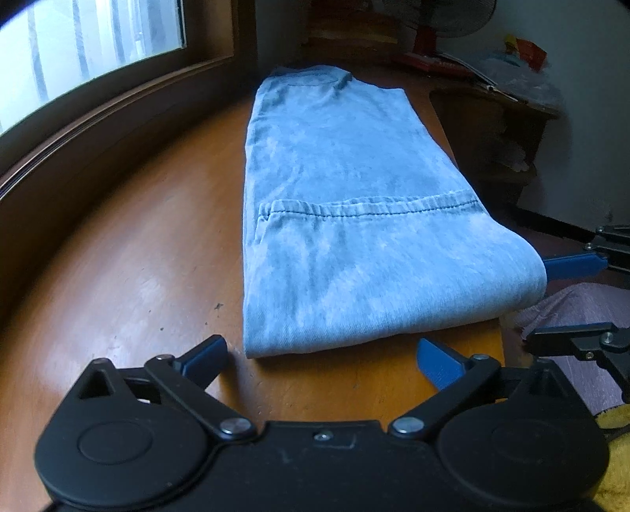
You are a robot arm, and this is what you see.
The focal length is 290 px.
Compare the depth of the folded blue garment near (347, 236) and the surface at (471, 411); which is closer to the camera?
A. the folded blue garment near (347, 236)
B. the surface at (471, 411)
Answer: B
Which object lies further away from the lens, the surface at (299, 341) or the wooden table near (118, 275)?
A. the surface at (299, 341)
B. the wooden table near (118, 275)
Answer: B
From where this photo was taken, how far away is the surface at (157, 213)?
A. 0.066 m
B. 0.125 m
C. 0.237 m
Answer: C
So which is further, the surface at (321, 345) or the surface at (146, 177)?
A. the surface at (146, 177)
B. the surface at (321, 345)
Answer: A
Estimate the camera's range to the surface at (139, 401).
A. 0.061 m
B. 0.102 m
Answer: A
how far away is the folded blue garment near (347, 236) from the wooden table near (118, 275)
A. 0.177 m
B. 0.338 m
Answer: A
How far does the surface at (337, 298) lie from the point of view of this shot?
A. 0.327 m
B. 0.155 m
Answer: B
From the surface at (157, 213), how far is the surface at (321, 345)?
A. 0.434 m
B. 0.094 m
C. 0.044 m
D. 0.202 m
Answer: D
